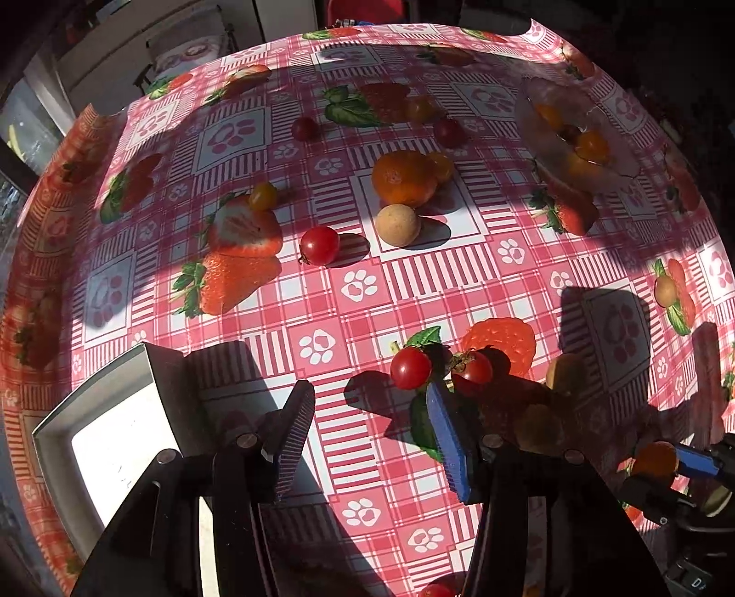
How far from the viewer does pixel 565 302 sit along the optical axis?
0.493 feet

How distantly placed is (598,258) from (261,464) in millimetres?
237

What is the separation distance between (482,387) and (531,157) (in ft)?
0.639

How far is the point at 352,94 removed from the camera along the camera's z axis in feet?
0.667

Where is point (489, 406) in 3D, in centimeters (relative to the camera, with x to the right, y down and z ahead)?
(6.3, 5.0, 13.7)

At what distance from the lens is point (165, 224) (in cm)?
17.0

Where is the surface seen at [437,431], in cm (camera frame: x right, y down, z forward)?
(2.5, 4.5, 10.0)

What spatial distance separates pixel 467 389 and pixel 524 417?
0.122 ft

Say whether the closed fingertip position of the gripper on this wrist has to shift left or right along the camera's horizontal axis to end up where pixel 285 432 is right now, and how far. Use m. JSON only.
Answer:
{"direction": "left", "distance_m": 0.027}

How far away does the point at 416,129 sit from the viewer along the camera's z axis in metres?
0.189

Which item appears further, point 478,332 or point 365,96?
point 365,96

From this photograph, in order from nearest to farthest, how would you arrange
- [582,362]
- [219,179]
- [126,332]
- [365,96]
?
[582,362] < [126,332] < [219,179] < [365,96]

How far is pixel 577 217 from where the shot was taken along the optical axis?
169mm

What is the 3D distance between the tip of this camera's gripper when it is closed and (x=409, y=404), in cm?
2.4

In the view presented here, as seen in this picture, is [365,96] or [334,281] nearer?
[334,281]

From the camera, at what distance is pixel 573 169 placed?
5.95 inches

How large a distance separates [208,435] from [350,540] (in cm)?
9.7

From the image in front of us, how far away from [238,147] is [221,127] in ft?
0.159

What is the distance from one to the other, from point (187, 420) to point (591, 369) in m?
0.233

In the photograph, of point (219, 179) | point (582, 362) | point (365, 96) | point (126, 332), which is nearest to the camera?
point (582, 362)

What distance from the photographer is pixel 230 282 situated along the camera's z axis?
155mm

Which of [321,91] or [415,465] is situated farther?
[321,91]

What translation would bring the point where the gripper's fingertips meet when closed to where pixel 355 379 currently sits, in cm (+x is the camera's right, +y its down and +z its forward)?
(-0.8, -0.1, 1.1)

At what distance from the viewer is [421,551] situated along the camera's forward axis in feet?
0.378

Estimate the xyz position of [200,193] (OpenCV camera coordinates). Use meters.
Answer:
(-0.130, -0.092, 0.176)

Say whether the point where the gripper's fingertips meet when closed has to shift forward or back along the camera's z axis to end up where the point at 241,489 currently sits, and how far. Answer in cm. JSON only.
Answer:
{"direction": "back", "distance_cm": 7.5}

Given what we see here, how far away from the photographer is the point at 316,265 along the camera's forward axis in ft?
0.494
